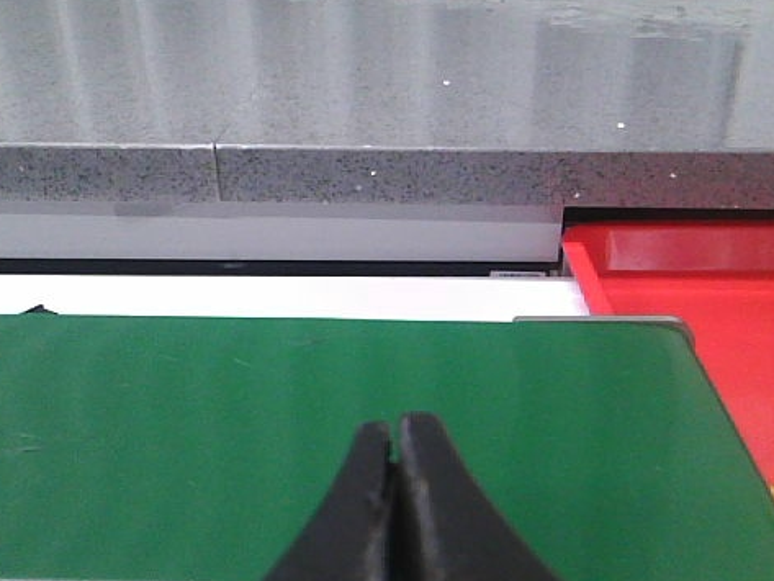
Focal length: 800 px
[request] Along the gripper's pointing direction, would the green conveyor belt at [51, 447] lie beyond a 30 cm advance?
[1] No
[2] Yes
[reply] [1] No
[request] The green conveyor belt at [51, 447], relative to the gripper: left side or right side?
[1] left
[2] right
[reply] [1] left
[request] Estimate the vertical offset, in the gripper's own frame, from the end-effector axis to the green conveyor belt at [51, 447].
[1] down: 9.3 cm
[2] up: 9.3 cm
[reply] [1] down: 9.3 cm
